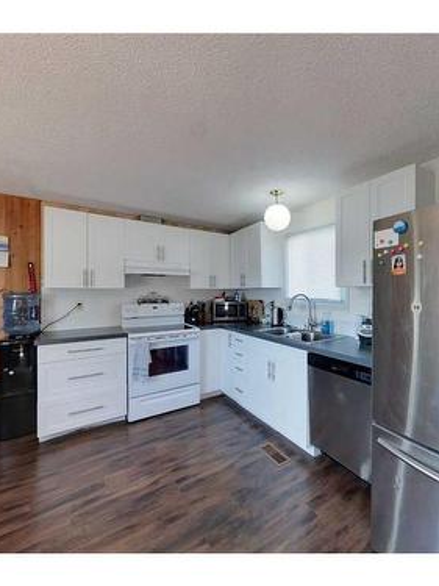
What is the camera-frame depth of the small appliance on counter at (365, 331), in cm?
231.2
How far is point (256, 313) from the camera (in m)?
3.945
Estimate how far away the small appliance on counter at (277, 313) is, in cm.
343.8
